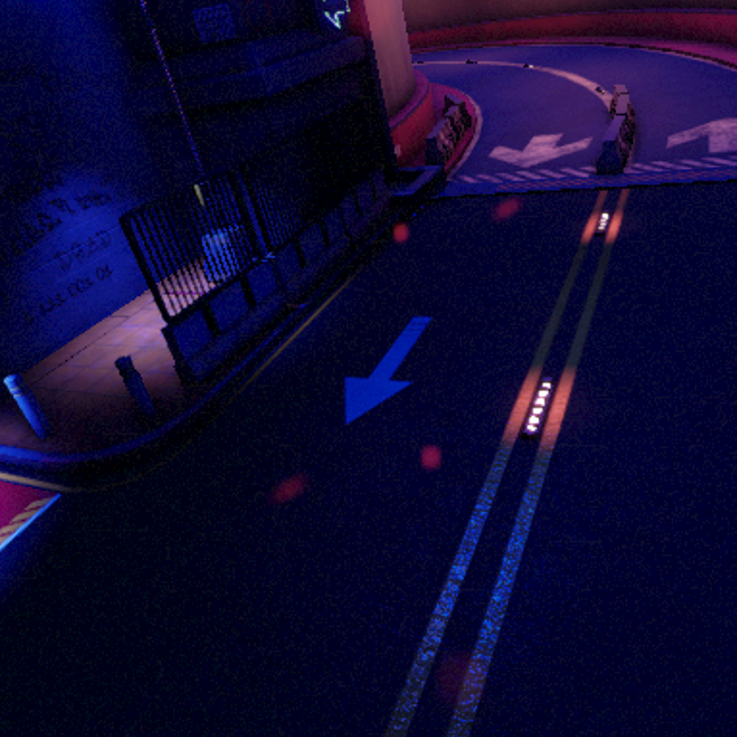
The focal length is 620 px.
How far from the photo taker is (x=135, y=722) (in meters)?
5.77

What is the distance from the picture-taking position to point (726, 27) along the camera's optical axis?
970 inches

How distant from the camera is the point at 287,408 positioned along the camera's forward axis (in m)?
9.32

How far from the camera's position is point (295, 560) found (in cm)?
684

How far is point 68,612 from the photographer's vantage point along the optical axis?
7037 mm

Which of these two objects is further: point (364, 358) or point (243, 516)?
point (364, 358)

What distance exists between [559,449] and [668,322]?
10.5 ft

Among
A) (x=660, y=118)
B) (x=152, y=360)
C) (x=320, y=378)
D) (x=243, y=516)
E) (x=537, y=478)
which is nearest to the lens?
(x=537, y=478)

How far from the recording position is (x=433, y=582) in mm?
6170

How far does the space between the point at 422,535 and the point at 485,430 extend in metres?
1.80

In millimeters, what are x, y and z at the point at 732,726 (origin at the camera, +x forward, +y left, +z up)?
(4487, -2671, -2602)

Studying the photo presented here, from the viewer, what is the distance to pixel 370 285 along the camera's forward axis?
12.3m

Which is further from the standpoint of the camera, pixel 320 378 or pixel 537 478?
pixel 320 378

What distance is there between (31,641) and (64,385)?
5.36 metres

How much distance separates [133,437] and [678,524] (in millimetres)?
7246

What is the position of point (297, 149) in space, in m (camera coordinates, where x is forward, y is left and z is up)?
(11.95, 1.36, 4.33)

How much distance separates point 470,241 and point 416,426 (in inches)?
245

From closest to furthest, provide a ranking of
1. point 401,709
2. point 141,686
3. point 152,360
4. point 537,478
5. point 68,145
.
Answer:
point 401,709 → point 141,686 → point 537,478 → point 152,360 → point 68,145

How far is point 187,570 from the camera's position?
280 inches

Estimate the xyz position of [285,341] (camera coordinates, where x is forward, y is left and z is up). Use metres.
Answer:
(11.13, 1.43, 0.51)

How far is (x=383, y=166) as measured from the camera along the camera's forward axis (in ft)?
57.2

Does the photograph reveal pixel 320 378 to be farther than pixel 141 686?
Yes

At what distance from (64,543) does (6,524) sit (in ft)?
3.89
